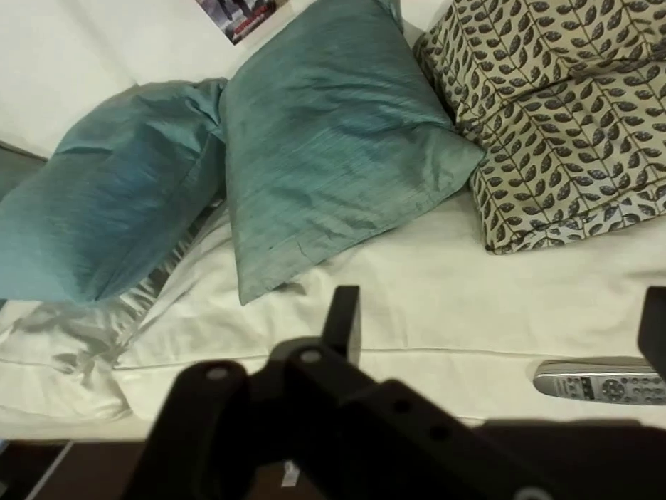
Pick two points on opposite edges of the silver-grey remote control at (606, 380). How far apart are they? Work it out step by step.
Physical size: about 4.8 cm
Endpoints: (605, 401), (608, 357)
Size in the image = sqrt((608 - 605)^2 + (401 - 357)^2) = 44 px
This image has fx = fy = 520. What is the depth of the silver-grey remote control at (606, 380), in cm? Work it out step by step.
Depth = focal length * physical size / size in the image = 520 * 4.8 / 44 = 56.7 cm
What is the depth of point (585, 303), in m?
0.60
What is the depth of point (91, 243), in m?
0.71
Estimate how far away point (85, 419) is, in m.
0.89
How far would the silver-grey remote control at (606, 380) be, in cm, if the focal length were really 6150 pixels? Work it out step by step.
Depth = focal length * physical size / size in the image = 6150 * 4.8 / 44 = 670.9 cm
